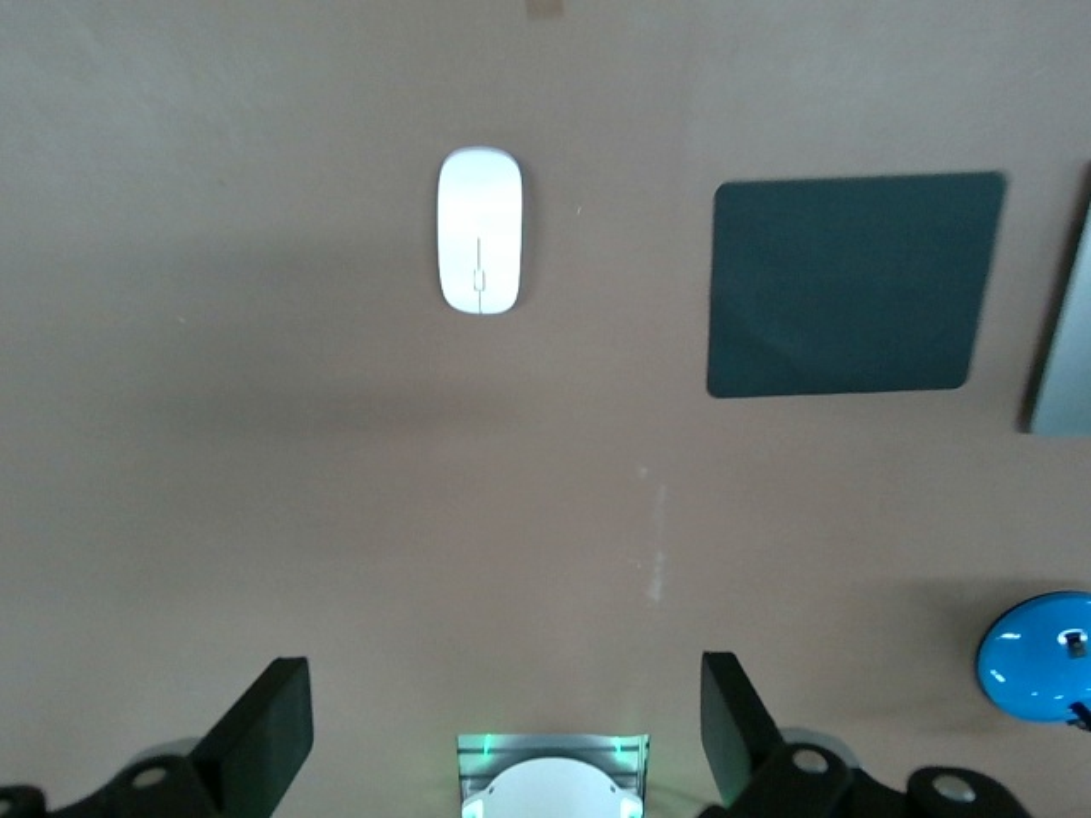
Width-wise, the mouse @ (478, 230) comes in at 59 millimeters.
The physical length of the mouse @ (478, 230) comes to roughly 113 millimeters.
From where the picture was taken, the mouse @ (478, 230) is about 457 millimeters away.
